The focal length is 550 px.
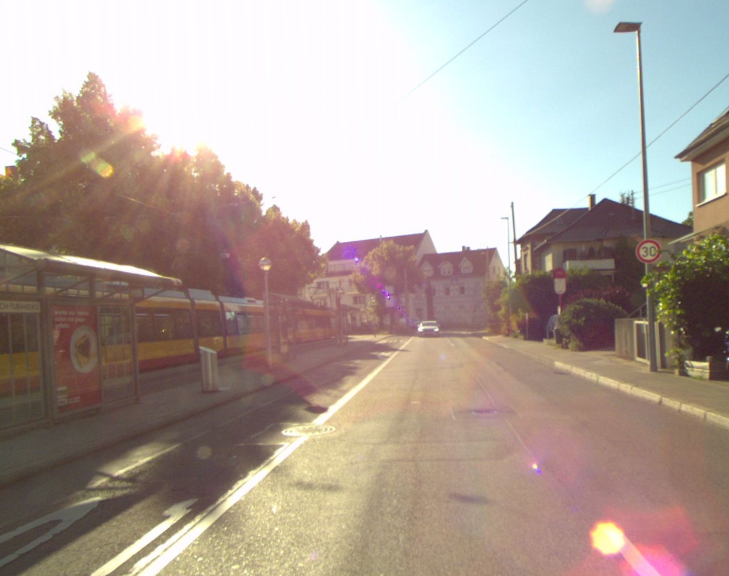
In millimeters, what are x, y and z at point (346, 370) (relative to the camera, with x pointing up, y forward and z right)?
(-3000, 19792, -538)

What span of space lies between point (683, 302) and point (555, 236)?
32.7 meters

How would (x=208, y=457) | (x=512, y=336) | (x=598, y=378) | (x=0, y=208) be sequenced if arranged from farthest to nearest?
(x=512, y=336), (x=0, y=208), (x=598, y=378), (x=208, y=457)

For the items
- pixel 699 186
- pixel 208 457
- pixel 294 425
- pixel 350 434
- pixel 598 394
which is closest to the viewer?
pixel 208 457

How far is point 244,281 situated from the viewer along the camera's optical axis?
47234mm

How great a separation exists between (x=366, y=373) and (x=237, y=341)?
13930 mm

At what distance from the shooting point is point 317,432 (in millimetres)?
8721

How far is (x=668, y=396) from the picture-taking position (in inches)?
395

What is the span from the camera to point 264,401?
42.1 ft

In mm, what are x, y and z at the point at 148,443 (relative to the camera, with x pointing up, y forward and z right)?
(-2413, 8682, -3240)

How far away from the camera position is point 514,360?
21.2m

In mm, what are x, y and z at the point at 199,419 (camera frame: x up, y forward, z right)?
(-2514, 10656, -3044)

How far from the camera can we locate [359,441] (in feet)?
25.7

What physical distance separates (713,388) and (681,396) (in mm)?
1271

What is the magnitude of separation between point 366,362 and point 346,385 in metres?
7.90

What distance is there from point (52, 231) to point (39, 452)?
69.9 ft

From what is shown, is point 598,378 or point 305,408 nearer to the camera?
point 305,408

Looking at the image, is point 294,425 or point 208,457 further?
point 294,425

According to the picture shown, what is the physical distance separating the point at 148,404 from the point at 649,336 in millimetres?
13321

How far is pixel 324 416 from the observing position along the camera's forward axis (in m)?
10.4

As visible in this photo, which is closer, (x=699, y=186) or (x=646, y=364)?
(x=646, y=364)

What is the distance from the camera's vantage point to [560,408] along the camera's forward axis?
386 inches

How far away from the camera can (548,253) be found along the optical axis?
148 feet
